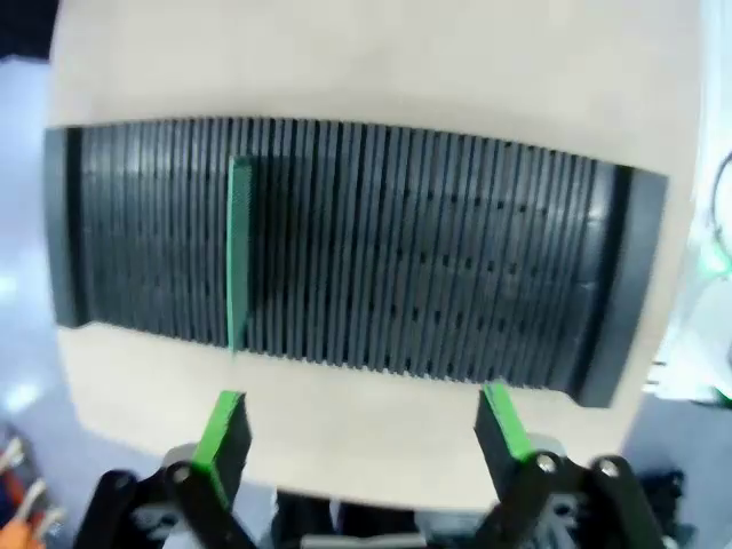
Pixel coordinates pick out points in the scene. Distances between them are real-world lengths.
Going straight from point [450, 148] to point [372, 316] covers 12.9cm.
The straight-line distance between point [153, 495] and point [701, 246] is 59.2cm.
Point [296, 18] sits 26.1cm from the camera.
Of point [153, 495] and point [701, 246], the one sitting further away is point [701, 246].
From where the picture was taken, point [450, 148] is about 25.8cm away.
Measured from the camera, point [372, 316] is 29.7cm away.
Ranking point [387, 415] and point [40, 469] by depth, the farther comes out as point [40, 469].
